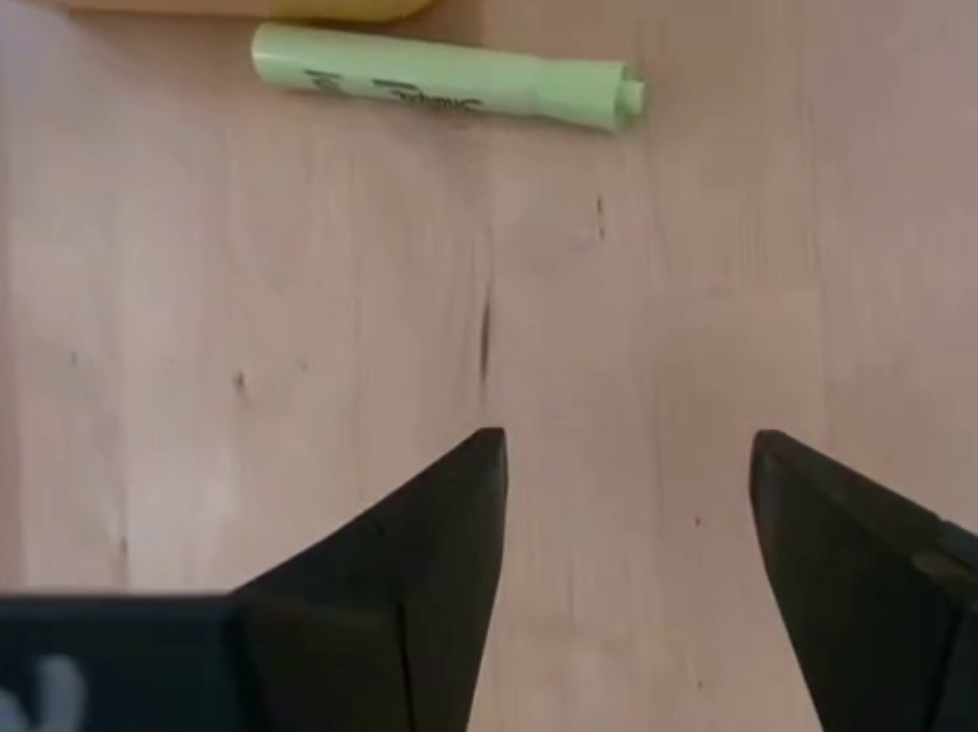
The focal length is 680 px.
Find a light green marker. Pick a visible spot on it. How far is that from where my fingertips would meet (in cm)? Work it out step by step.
Where the fingertips would meet: pixel (636, 478), depth ≈ 10.9 cm
Light green marker: pixel (432, 76), depth ≈ 19.6 cm
Forward = object depth - fingertip depth = 19.6 - 10.9 = 8.7 cm
Right of the fingertips ≈ -5.1 cm
Down from the fingertips ≈ -10.2 cm
Total distance = sqrt(forward^2 + right^2 + down^2) = sqrt(8.7^2 + (-5.1)^2 + (-10.2)^2) = 14.3 cm
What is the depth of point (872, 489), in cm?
8.3
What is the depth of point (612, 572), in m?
0.198
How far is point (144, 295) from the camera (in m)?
0.235
